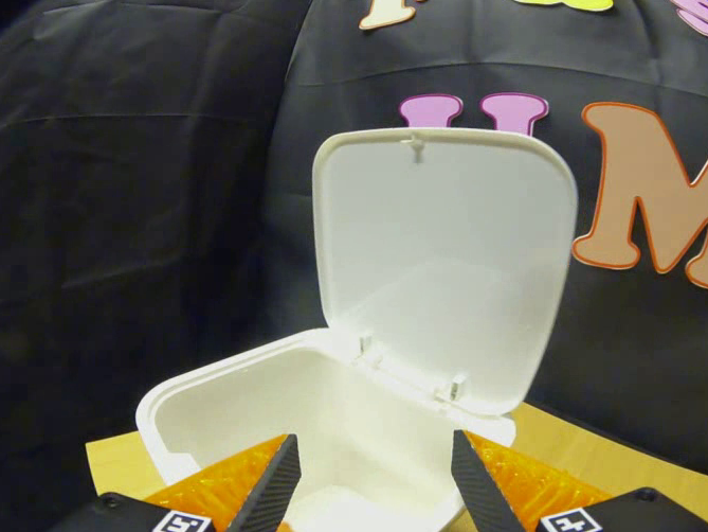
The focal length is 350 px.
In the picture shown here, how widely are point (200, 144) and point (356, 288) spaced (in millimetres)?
815

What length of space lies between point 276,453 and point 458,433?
0.079m

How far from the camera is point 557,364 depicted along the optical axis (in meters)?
0.582

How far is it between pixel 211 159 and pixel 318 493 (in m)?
0.931

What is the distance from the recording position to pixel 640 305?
452mm

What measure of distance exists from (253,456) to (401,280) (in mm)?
177

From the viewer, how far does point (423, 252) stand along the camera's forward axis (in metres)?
0.236

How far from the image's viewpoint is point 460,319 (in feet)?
0.729

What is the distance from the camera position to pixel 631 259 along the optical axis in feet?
1.510

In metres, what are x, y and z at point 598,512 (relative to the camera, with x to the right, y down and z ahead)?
(0.065, 0.069, 0.051)

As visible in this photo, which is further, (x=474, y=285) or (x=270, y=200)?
(x=270, y=200)

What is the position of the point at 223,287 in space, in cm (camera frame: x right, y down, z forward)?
(-40.1, 6.3, 102.4)

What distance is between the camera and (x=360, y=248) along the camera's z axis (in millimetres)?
284

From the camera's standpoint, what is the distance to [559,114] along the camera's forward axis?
512 millimetres

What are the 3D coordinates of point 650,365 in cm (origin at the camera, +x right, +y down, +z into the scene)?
(53.6, 17.1, 43.4)

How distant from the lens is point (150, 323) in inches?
36.58

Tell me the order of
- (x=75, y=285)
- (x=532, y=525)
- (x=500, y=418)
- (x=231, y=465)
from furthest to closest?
(x=75, y=285) → (x=500, y=418) → (x=231, y=465) → (x=532, y=525)

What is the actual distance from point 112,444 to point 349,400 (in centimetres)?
44.1

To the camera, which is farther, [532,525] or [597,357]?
[597,357]

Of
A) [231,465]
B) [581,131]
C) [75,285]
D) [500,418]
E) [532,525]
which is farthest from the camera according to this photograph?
[75,285]

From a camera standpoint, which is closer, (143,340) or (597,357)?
(597,357)

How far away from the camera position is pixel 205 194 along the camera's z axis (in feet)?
2.992

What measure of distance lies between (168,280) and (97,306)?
251 mm
